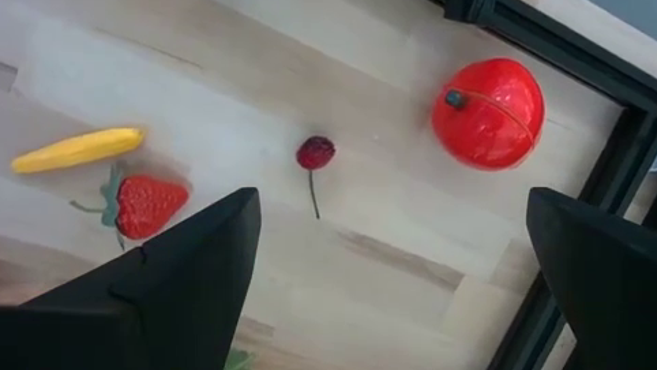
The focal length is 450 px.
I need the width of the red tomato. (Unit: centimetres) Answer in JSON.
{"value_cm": 5.7}
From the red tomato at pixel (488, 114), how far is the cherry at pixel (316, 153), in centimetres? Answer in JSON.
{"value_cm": 9.1}
